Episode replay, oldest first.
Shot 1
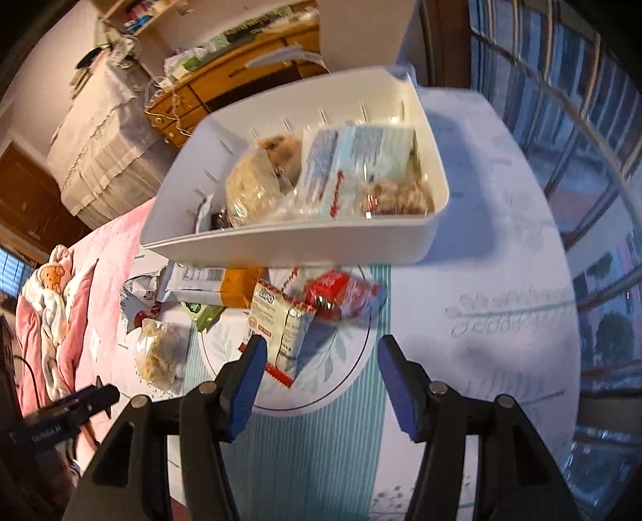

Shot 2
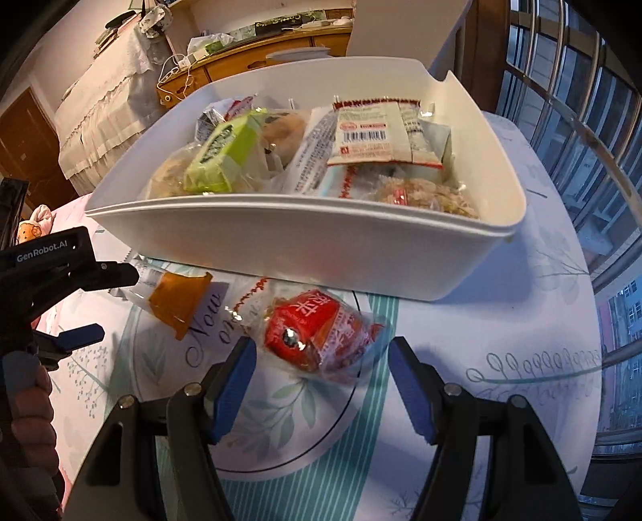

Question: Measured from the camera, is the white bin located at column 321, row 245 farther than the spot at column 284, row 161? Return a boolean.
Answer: false

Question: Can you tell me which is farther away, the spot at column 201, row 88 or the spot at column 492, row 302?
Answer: the spot at column 201, row 88

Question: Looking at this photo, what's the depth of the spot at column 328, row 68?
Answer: 203mm

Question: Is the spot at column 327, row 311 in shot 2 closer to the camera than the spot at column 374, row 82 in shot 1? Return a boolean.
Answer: true

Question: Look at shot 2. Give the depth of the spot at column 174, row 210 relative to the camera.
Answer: 104mm

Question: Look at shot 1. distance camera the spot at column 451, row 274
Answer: 201mm

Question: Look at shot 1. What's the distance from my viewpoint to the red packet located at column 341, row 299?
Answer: 193mm

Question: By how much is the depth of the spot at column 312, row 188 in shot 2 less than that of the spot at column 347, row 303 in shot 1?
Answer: 44mm

